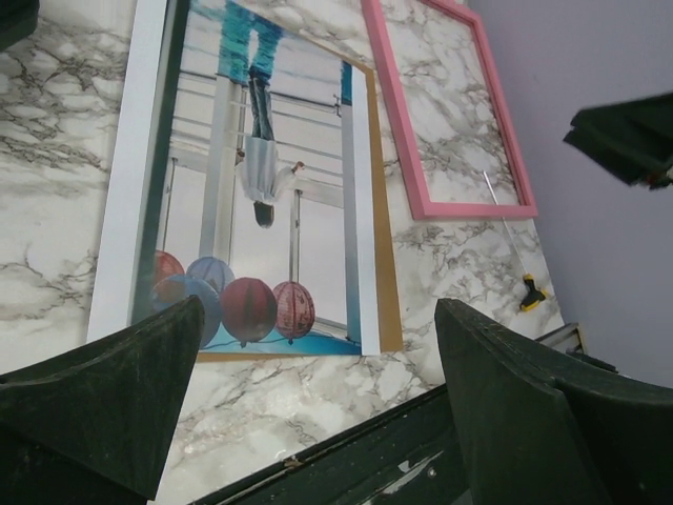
Q: Using depth, how far is point (15, 157) from point (552, 134)?
A: approx. 0.824 m
Q: For this image, is point (415, 17) less than 2 m away from the camera?
A: yes
Q: I need to know: is point (552, 134) over 0.59 m from the camera?
A: yes
Q: camera to point (15, 157) distance pls
A: approx. 0.315 m
Q: Along the viewing direction, how far away is point (590, 184)?
A: approx. 0.742 m
Q: I want to know how far point (393, 26) is from the camera.
A: approx. 0.676 m
Q: I want to know how far point (600, 228) is from the camera.
A: approx. 0.740 m
Q: Could you check if point (635, 160) is closer to the camera than 0.1 m?
A: no
